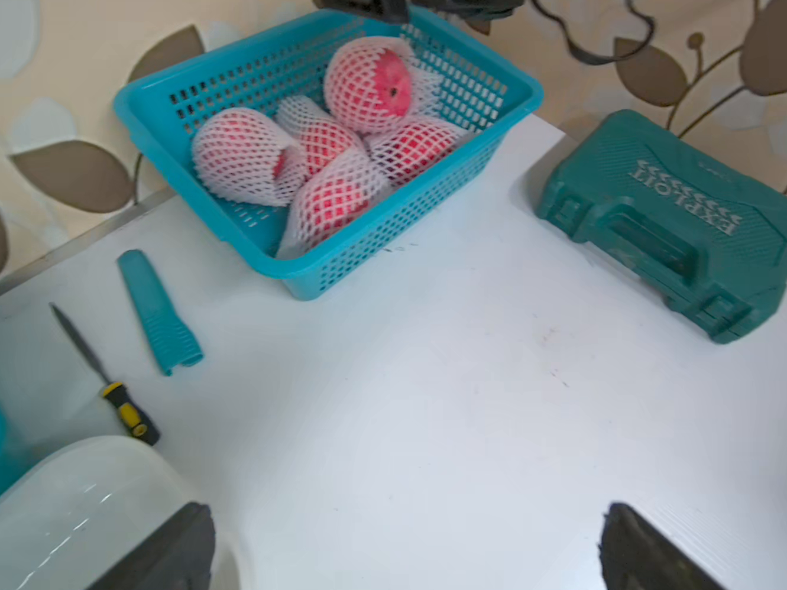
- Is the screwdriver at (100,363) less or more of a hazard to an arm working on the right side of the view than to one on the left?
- less
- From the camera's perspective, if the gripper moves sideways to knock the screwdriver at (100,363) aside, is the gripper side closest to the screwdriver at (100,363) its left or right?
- left
